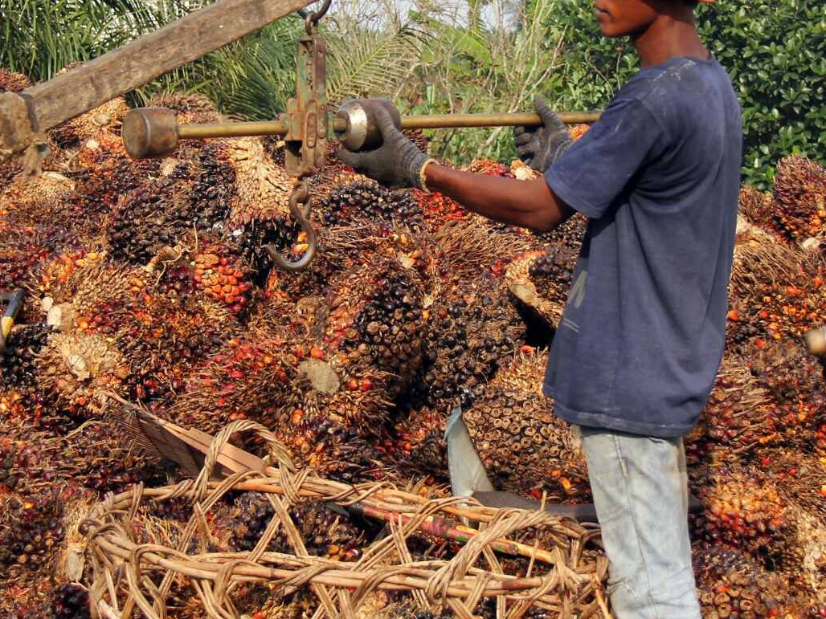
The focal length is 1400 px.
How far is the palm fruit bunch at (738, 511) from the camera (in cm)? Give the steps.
Opposite edges: (692, 491), (796, 535)
Physical size ≈ 31.0 cm
Apparent size = √((796 - 692)² + (535 - 491)²) = 113 px
Distance from the camera = focal length × physical size / apparent size = 1400 × 31.0 / 113 = 384.1 cm
